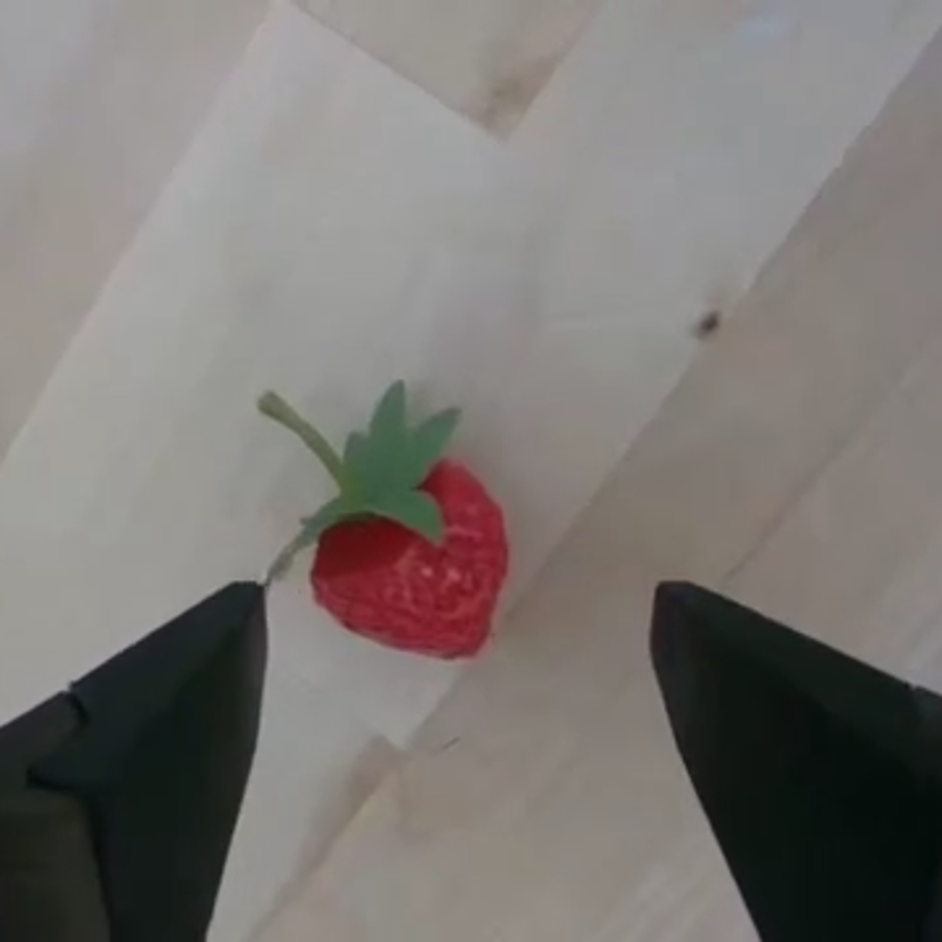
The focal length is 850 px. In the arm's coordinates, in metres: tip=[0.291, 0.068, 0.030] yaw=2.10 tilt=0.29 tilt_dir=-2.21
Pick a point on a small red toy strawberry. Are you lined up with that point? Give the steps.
Small red toy strawberry: at (409, 532)
Going straight down, the gripper lands at: (471, 588)
Offset right in the picture ≈ -0.010 m
Offset up in the picture ≈ 0.009 m
Picture right, in the arm's axes = (cos(yaw), sin(yaw)) = (cos(2.10), sin(2.10)) = (-0.505, 0.863)
Picture up, in the arm's axes = (-sin(yaw), cos(yaw)) = (-0.863, -0.505)
Move = offset right × picture right + offset up × picture up = -0.010 × (-0.505, 0.863) + 0.009 × (-0.863, -0.505) = (-0.003, -0.013) m
Target = tip + move = (0.291, 0.068) + (-0.003, -0.013) = (0.288, 0.055) m
Length of the move = √((-0.003)² + (-0.013)²) = 0.013 m
Lined up (within 0.02 m)? 0.013 < 0.02, so yes
